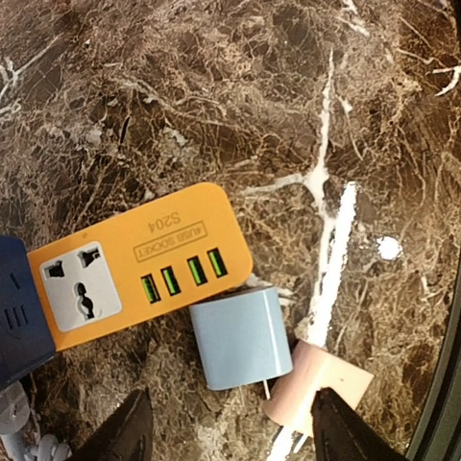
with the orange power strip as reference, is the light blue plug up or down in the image down
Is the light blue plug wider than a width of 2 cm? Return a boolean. true
